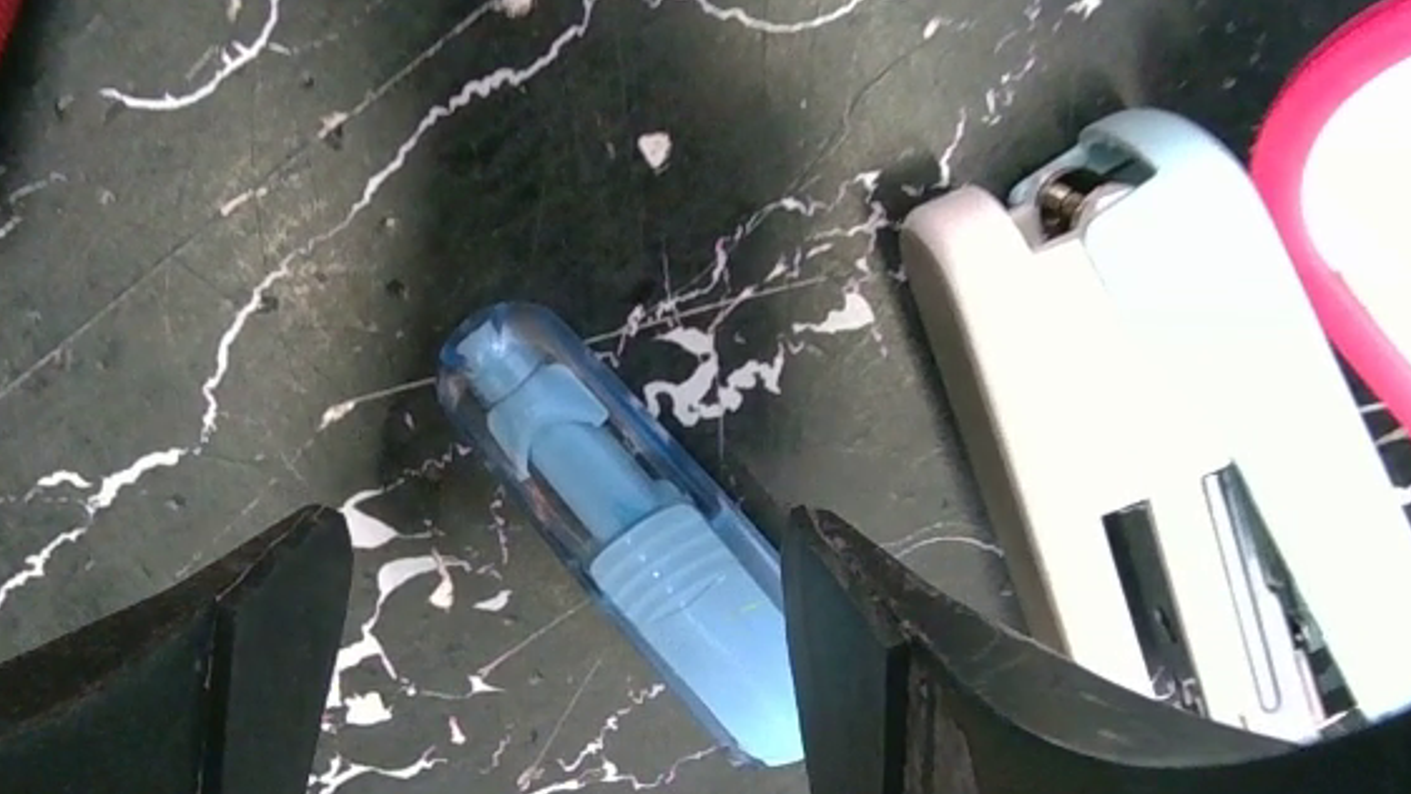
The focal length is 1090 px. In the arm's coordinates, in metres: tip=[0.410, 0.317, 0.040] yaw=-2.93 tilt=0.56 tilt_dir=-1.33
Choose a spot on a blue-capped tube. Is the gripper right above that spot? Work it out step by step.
Blue-capped tube: at (641, 521)
Going straight down, the gripper lands at: (562, 508)
Offset right in the image ≈ 0.011 m
Offset up in the image ≈ -0.001 m
Image right, in the arm's axes = (cos(yaw), sin(yaw)) = (cos(-2.93), sin(-2.93)) = (-0.978, -0.210)
Image up, in the arm's axes = (-sin(yaw), cos(yaw)) = (0.210, -0.978)
Move = offset right * image right + offset up * image up = 0.011 * (-0.978, -0.210) + (-0.001) * (0.210, -0.978) = (-0.011, -0.001) m
New position = tip + move = (0.410, 0.317) + (-0.011, -0.001) = (0.399, 0.316) m
Distance to move = sqrt((-0.011)^2 + (-0.001)^2) = 0.011 m
Lined up (within 0.02 m)? 0.011 < 0.02, so yes
